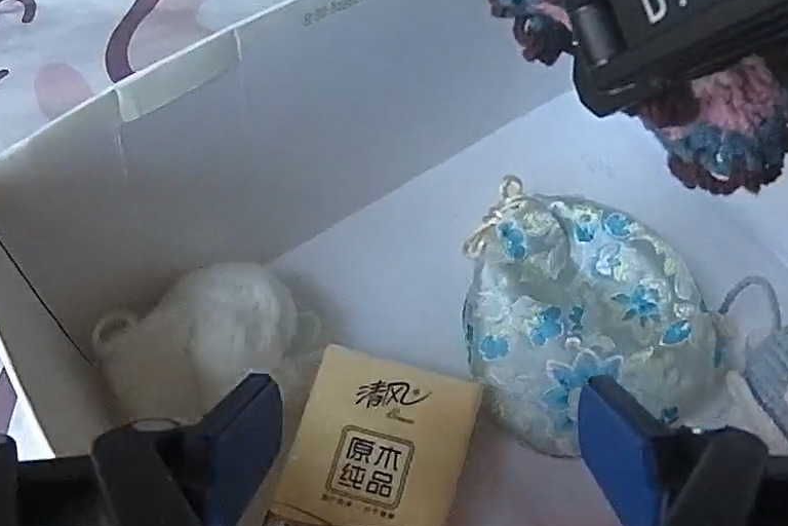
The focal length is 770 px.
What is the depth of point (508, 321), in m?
0.259
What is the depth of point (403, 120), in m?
0.289
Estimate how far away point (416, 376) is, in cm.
24.5
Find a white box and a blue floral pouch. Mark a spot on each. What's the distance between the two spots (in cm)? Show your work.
White box: pixel (344, 134), depth ≈ 27.1 cm
Blue floral pouch: pixel (573, 296), depth ≈ 26.3 cm
Gap across the image ≈ 9.9 cm
Depth gap = 27.1 − 26.3 = 0.8 cm
Straight-line distance = √(gap across the image² + depth gap²) = √(9.9² + 0.8²) = 9.9 cm
